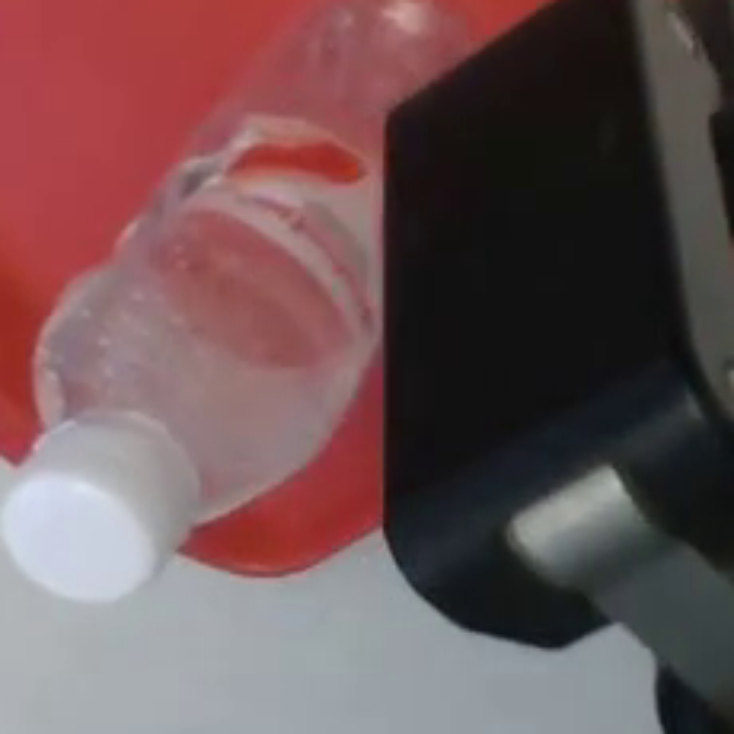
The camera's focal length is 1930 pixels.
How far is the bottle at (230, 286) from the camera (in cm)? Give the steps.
Physical span ~ 6.1 cm
Opposite edges: (140, 211), (355, 391)
Span in pixels = sqrt((355 - 140)**2 + (391 - 211)**2) = 280 px
Distance from the camera = focal length * physical span / span in pixels = 1930 * 6.1 / 280 = 42.0 cm
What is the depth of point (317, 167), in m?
0.429
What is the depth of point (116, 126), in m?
0.570
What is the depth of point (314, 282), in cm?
40.8
